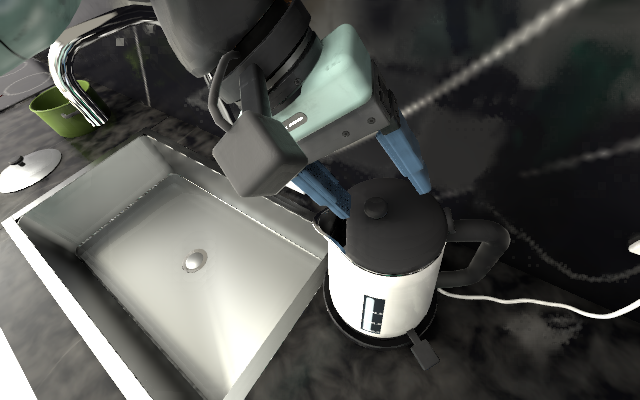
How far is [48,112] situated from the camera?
783 mm

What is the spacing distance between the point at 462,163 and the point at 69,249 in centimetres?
101.6

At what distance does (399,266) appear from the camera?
0.246 m

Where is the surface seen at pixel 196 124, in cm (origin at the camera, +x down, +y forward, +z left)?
(-22.5, 79.9, 36.9)

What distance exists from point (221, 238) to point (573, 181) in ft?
2.401

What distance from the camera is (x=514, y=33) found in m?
0.237

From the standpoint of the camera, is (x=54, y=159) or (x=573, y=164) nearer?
(x=573, y=164)

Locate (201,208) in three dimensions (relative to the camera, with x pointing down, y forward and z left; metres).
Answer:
(0.026, 0.831, 0.367)

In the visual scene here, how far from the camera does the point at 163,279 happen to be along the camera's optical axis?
0.697 metres

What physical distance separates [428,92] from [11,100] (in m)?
1.590

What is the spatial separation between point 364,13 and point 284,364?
1.564ft

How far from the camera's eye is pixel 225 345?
1.907 ft

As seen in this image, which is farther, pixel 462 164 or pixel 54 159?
pixel 54 159

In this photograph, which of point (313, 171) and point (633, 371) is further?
point (633, 371)

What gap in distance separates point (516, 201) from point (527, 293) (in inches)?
6.74

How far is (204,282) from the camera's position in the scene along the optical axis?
2.223 feet

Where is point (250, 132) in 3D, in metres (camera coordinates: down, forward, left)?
(-0.023, 0.092, 0.024)

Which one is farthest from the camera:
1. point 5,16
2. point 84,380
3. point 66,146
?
point 66,146

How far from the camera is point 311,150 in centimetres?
18.1

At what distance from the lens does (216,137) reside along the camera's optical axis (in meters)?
0.769

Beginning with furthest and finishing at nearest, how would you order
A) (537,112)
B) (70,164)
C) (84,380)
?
(70,164)
(84,380)
(537,112)

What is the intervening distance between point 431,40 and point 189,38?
254 mm

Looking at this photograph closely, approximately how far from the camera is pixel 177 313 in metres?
0.637
